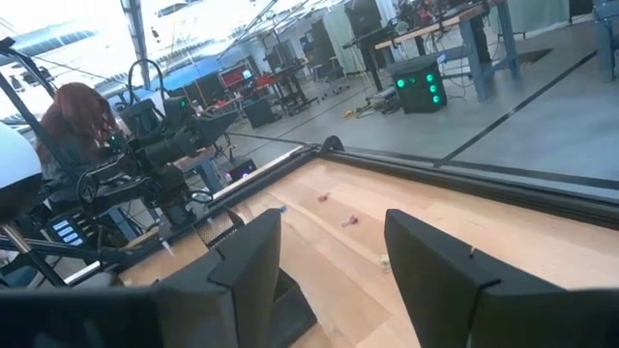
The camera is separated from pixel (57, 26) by 3.74m.
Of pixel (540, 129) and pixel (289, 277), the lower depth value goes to pixel (289, 277).
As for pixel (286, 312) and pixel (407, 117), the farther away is pixel (407, 117).
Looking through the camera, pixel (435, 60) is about 3.32m away.
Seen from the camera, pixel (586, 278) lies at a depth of 0.25m.
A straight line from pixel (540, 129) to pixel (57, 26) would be 5.14m long.
